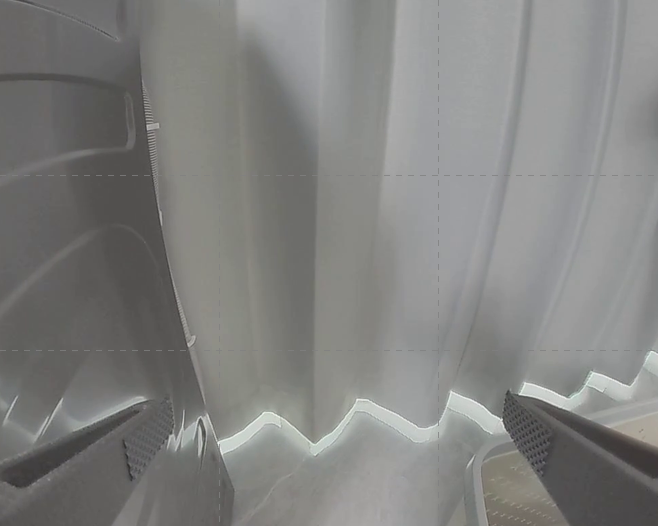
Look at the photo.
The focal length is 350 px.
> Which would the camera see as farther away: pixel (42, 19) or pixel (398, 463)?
pixel (398, 463)
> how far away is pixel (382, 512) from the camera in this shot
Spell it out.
twenty-two inches
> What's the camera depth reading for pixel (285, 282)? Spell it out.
twenty-one inches
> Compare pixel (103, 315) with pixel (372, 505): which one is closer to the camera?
pixel (103, 315)
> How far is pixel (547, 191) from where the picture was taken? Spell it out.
twenty inches
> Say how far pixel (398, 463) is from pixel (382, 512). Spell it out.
four inches
